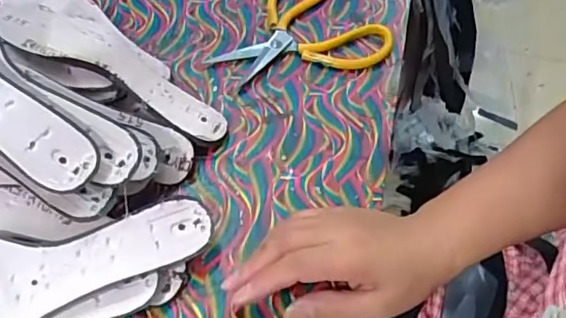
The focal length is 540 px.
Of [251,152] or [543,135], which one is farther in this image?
[251,152]

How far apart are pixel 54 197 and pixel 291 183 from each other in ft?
0.61

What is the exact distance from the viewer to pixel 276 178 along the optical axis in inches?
18.58

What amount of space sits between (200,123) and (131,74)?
0.07 metres

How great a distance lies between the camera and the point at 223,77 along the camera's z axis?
540 mm

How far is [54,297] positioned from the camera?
0.38 meters

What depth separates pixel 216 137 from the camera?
477 millimetres

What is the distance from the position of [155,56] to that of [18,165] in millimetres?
215

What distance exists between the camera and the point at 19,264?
0.39 meters

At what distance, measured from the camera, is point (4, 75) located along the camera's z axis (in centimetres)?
38.2

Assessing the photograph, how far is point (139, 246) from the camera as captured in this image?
1.310 ft

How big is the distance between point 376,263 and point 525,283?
6.60 inches

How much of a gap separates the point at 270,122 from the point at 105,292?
20.4cm

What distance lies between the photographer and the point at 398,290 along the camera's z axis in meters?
0.38

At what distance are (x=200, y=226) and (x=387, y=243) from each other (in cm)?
14.1

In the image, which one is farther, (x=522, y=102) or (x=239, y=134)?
(x=522, y=102)

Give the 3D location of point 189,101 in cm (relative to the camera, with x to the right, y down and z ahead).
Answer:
(-8.4, -5.3, 49.1)

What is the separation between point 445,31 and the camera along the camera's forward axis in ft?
2.34

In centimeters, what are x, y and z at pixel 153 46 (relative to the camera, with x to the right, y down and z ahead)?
(-13.6, -11.9, 56.4)

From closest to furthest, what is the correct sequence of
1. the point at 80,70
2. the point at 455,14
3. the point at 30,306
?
the point at 30,306
the point at 80,70
the point at 455,14

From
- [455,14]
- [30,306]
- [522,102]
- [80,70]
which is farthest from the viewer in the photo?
[522,102]

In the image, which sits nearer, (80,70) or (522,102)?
(80,70)

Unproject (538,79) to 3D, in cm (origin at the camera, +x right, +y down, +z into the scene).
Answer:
(70.0, -22.0, 145.3)
